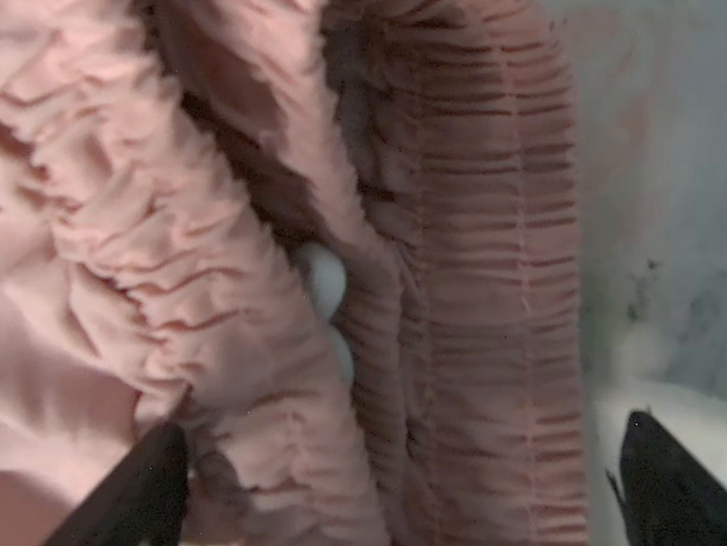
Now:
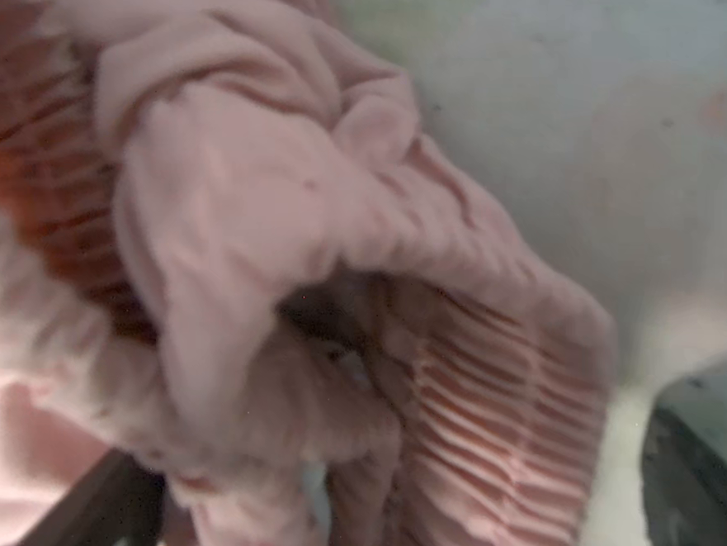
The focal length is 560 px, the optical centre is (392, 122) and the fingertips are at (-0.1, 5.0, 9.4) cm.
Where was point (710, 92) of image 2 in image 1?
[558, 19]
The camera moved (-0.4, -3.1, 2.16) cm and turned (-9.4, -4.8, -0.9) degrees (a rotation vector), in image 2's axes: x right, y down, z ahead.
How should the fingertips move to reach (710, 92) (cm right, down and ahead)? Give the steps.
Same point in image 1: (558, 19)
Lens distortion: small
Without the rotation = (558, 19) rotated by (9.4, 4.8, 0.9) degrees = (622, -81)
Shift in y = -81 - 92 = -173 px
Pixels from centre = -81 - 122 = -203 px
Depth = (focal length * move down - pixels from centre * move ahead) / shift = (560 * (-3.1) - (-203) * 2.16) / (-173) = (-1736 - (-438.48)) / (-173) = -1297.52 / (-173) = 7.5 cm
Right of the camera = (x - centre x) * depth / focal length = (710 - 392) * 7.5 / 560 = 4.3 cm
Down from the camera = (y - centre y) * depth / focal length = (92 - 122) * 7.5 / 560 = -0.4 cm
From the fingertips = (right, down, depth) - fingertips = (4.3, -0.4, 7.5) - (-0.1, 5.0, 9.4) = (4.4, -5.4, -1.9) cm
Between the fingers? no
